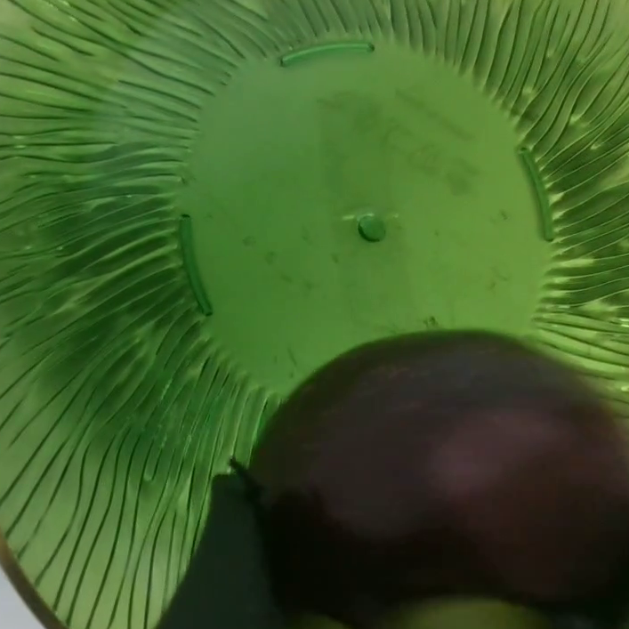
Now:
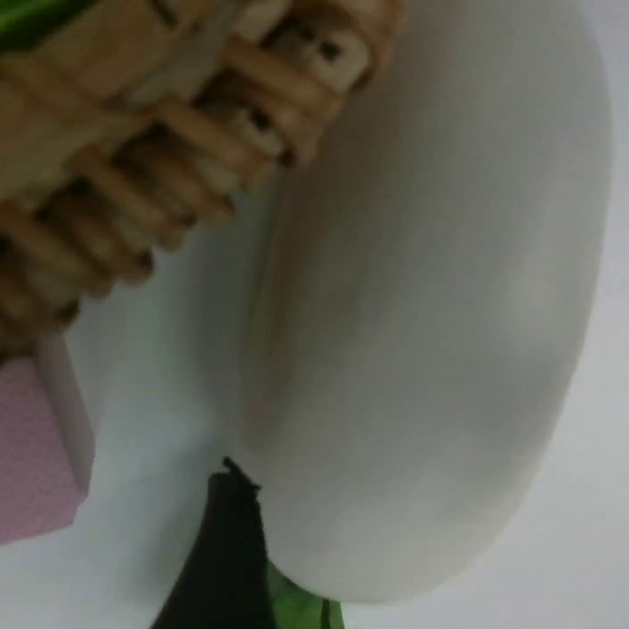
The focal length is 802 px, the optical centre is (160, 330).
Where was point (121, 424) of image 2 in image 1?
out of view
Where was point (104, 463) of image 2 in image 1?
out of view
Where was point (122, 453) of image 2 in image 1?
out of view
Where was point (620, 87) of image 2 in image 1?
out of view
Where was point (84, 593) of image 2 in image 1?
out of view
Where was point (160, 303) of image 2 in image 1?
out of view
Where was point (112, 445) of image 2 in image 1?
out of view
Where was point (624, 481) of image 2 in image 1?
out of view
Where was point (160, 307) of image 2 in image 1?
out of view
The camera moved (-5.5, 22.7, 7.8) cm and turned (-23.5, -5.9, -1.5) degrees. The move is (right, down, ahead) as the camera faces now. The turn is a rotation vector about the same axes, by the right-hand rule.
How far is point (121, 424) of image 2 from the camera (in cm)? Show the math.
In image 1: out of view, so can't triangulate
Estimated depth: about 19.0 cm
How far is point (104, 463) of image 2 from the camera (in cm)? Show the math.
In image 1: out of view, so can't triangulate
Estimated depth: about 19.2 cm
